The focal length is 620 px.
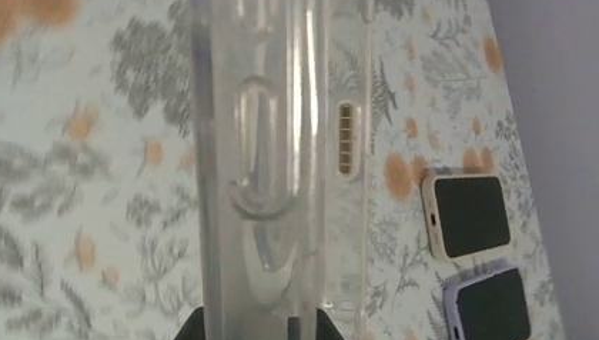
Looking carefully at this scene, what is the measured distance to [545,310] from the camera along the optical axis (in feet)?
2.394

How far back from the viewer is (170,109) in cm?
35.4

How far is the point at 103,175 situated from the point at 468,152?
0.431m

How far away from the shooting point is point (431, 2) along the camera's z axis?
641 mm

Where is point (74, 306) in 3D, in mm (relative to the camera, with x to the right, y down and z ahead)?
(-107, 65, 292)

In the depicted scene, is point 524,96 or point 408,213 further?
point 524,96

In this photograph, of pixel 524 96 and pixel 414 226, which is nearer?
pixel 414 226

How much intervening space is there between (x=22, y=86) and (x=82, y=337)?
123 millimetres

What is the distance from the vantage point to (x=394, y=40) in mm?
568

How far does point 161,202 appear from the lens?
13.37 inches

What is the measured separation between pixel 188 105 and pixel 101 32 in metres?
0.071

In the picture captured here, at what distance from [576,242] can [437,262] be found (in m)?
0.319

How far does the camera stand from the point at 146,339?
0.319 meters

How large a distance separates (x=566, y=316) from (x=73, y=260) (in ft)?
2.254

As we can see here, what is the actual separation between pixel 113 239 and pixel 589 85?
644 millimetres

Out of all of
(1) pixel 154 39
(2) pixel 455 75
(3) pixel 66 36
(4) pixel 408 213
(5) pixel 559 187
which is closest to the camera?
(3) pixel 66 36

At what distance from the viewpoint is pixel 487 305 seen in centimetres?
59.5

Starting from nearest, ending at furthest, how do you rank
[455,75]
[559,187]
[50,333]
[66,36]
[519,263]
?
[50,333] < [66,36] < [455,75] < [519,263] < [559,187]

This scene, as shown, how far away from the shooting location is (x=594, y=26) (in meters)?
0.748

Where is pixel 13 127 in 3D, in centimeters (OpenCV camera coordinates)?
(-13.4, -1.9, 27.8)

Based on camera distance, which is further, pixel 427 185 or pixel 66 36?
pixel 427 185

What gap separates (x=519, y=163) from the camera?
0.748 metres

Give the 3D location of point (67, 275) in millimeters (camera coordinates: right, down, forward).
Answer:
(-110, 50, 290)
